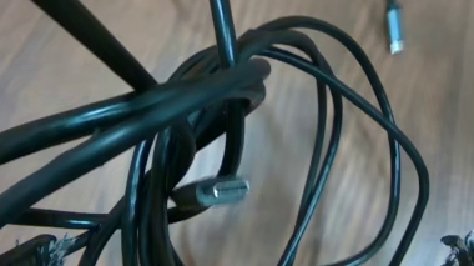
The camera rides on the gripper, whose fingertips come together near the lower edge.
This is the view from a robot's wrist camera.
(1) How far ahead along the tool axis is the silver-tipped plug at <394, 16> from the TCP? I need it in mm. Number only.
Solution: 215
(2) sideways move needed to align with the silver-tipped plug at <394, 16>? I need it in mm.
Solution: right: 91
